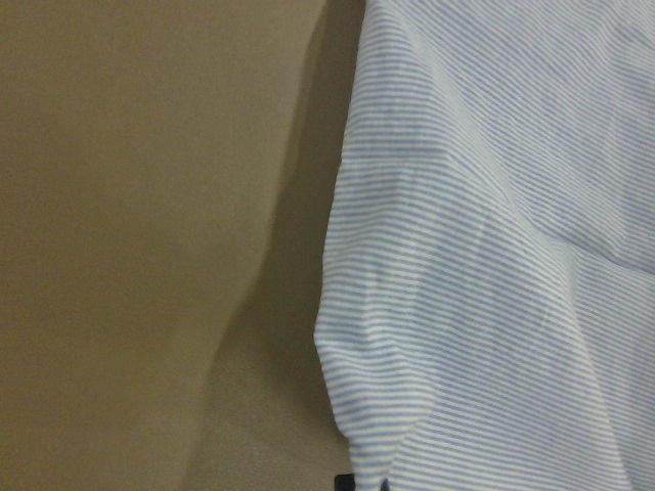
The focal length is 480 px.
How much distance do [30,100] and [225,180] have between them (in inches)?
2.53

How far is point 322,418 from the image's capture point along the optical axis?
0.186 metres

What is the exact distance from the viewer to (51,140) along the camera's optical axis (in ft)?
0.492

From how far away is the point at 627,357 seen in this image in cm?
24.2

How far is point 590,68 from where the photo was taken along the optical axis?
0.230 m

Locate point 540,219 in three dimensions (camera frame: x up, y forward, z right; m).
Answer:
(0.013, 0.213, 0.095)

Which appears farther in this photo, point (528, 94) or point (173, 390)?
point (528, 94)

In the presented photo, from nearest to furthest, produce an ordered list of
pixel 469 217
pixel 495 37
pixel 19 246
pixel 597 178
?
pixel 19 246
pixel 469 217
pixel 495 37
pixel 597 178

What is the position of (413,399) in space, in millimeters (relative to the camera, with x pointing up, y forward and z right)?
(-50, 159, 29)

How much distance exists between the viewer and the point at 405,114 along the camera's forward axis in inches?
6.64

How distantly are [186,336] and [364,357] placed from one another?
62mm

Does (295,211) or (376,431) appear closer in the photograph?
(376,431)

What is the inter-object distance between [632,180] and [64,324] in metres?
0.261

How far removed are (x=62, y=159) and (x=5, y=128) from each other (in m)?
0.018

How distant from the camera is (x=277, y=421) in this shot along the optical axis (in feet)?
0.587

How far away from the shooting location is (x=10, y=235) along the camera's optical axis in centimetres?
14.6

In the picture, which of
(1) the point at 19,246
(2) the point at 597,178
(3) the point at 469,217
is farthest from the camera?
(2) the point at 597,178

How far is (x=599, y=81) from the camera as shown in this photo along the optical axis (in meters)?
0.232

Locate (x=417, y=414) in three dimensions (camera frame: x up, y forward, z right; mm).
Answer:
(-55, 158, 30)

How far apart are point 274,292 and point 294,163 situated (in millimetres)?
49

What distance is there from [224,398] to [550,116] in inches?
7.42

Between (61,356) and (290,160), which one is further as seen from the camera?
(290,160)

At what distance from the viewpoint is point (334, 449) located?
18.8 centimetres
